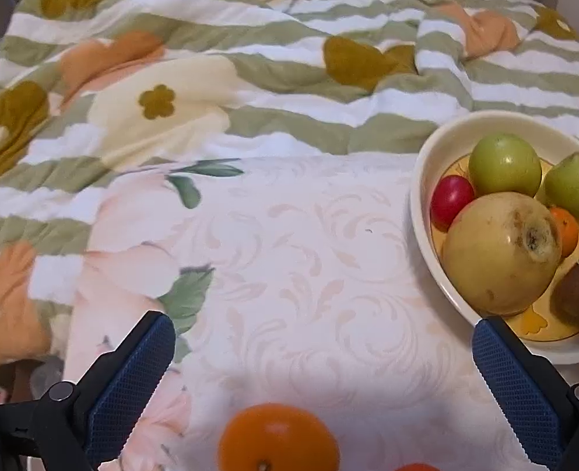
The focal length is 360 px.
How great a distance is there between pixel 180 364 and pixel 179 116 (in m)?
0.467

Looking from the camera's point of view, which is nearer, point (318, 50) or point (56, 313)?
point (56, 313)

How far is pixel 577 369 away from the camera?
0.172 meters

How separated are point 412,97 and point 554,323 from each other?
1.307 feet

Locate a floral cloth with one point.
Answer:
(299,265)

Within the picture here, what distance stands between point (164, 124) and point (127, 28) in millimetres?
274

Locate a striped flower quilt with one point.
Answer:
(211, 49)

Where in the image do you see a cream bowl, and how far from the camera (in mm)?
[421, 184], 214 mm

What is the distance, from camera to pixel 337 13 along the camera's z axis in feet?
2.394

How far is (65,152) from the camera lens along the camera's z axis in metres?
0.555

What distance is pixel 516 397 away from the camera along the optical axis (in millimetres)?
74

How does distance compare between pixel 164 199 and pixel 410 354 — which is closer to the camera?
pixel 410 354

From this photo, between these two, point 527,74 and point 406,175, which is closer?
point 406,175

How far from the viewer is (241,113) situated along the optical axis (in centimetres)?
56.9

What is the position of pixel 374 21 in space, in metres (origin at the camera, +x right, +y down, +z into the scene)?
(0.181, -0.476, 0.685)

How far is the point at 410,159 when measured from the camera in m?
0.280

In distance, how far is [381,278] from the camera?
22.2cm

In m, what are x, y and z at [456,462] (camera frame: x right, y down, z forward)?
(0.092, 0.134, 0.161)

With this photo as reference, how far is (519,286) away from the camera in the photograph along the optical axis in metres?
0.156

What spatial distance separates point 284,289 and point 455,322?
11.0cm
